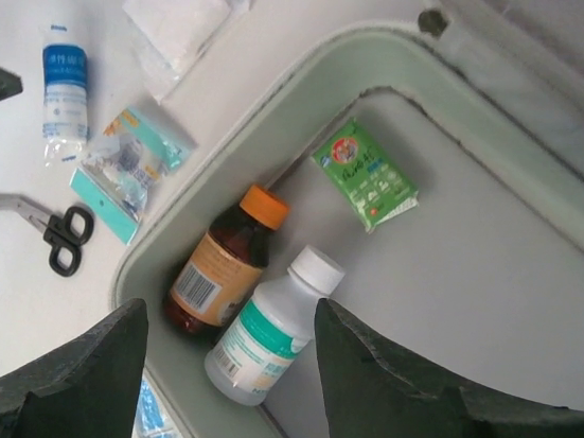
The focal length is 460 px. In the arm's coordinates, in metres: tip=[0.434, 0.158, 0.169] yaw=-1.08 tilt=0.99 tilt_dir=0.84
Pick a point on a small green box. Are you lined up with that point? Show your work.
Small green box: at (379, 191)
Going straight down, the gripper lands at: (332, 286)
Offset right in the image ~ 0.025 m
Offset up in the image ~ 0.053 m
Image right, in the arm's axes = (cos(yaw), sin(yaw)) = (cos(-1.08), sin(-1.08)) = (0.471, -0.882)
Image up, in the arm's axes = (-sin(yaw), cos(yaw)) = (0.882, 0.471)
Move = offset right * image right + offset up * image up = 0.025 * (0.471, -0.882) + 0.053 * (0.882, 0.471) = (0.059, 0.003) m
Goal = tip + move = (0.434, 0.158) + (0.059, 0.003) = (0.493, 0.161) m
Distance to move = sqrt(0.059**2 + 0.003**2) = 0.059 m
Lined up (within 0.02 m)? 0.059 >= 0.02, so no
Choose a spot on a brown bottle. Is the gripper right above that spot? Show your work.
Brown bottle: at (220, 273)
Going straight down, the gripper lands at: (332, 286)
Offset right in the image ~ -0.064 m
Offset up in the image ~ 0.007 m
Image right, in the arm's axes = (cos(yaw), sin(yaw)) = (cos(-1.08), sin(-1.08)) = (0.471, -0.882)
Image up, in the arm's axes = (-sin(yaw), cos(yaw)) = (0.882, 0.471)
Move = offset right * image right + offset up * image up = -0.064 * (0.471, -0.882) + 0.007 * (0.882, 0.471) = (-0.024, 0.060) m
Goal = tip + move = (0.434, 0.158) + (-0.024, 0.060) = (0.410, 0.218) m
Distance to move = sqrt((-0.024)**2 + 0.060**2) = 0.065 m
Lined up (within 0.02 m)? 0.065 >= 0.02, so no
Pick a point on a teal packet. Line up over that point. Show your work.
Teal packet: at (137, 153)
Going straight down, the gripper lands at: (332, 286)
Offset right in the image ~ -0.155 m
Offset up in the image ~ 0.096 m
Image right, in the arm's axes = (cos(yaw), sin(yaw)) = (cos(-1.08), sin(-1.08)) = (0.471, -0.882)
Image up, in the arm's axes = (-sin(yaw), cos(yaw)) = (0.882, 0.471)
Move = offset right * image right + offset up * image up = -0.155 * (0.471, -0.882) + 0.096 * (0.882, 0.471) = (0.012, 0.182) m
Goal = tip + move = (0.434, 0.158) + (0.012, 0.182) = (0.446, 0.340) m
Distance to move = sqrt(0.012**2 + 0.182**2) = 0.182 m
Lined up already (within 0.02 m)? 0.182 >= 0.02, so no
